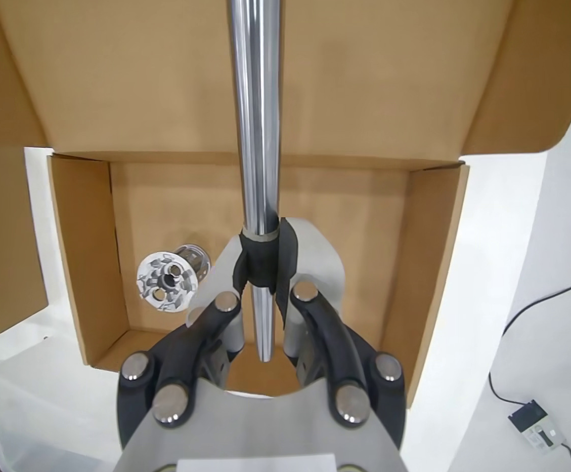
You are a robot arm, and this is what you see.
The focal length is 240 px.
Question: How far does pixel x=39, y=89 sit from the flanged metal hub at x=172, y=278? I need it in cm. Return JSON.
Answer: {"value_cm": 16.7}

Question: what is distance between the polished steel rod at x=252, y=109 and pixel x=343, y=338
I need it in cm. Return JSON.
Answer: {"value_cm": 7.7}

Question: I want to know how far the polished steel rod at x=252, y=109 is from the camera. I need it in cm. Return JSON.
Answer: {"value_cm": 7.5}

